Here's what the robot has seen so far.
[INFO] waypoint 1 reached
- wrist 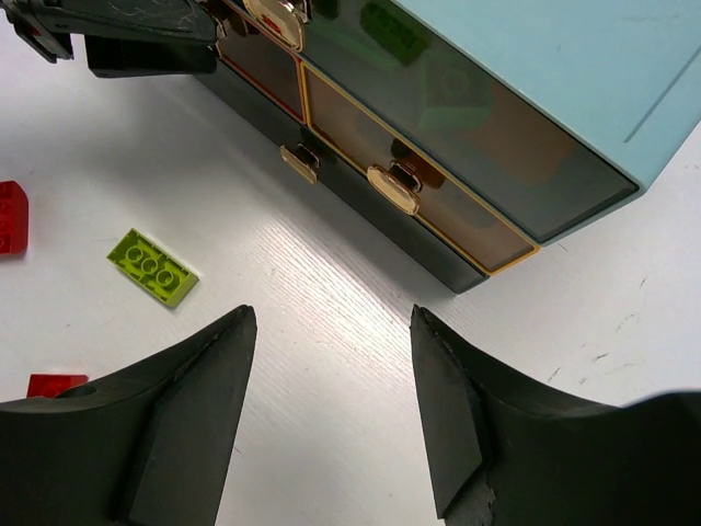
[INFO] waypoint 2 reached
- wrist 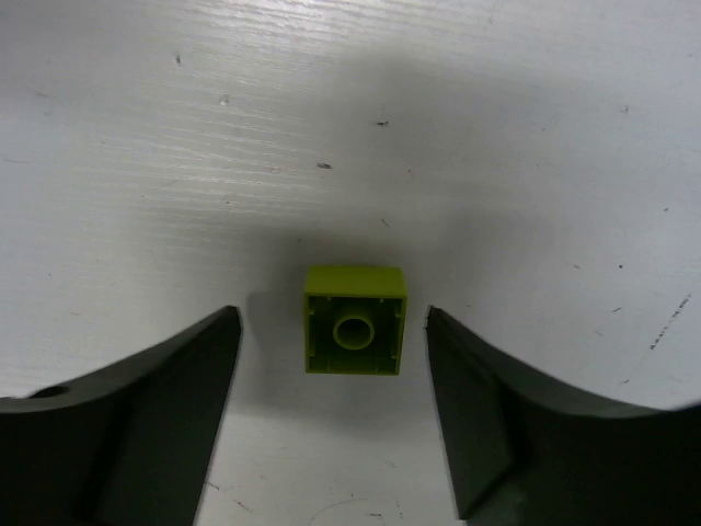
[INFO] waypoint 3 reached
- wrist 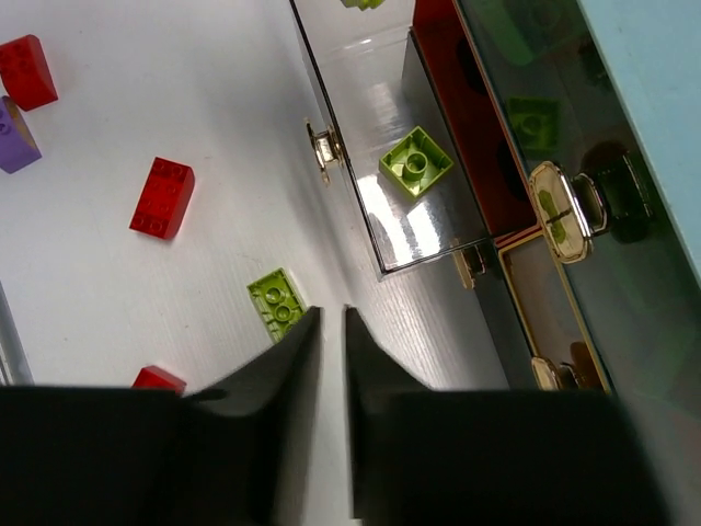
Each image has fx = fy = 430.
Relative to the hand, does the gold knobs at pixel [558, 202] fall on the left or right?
Pretty sure it's right.
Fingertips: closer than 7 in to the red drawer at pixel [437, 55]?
No.
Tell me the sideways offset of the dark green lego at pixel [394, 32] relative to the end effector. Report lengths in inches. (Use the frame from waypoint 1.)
Maybe 0.9 in right.
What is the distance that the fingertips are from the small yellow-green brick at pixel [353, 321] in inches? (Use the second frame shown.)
0.3 in in a straight line.
